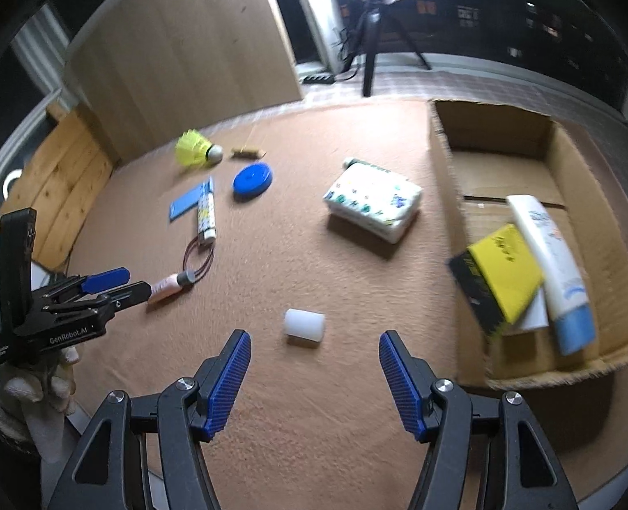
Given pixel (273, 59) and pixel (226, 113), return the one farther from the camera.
pixel (226, 113)
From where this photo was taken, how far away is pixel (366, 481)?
roughly 127 millimetres
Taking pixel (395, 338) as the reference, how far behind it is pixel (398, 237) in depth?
roughly 101 millimetres
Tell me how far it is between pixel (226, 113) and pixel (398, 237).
roughly 433 millimetres
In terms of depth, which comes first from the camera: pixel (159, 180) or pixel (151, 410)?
pixel (151, 410)
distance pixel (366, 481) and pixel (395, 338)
roughly 131 millimetres
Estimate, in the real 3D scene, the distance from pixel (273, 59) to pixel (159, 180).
roughly 305 millimetres
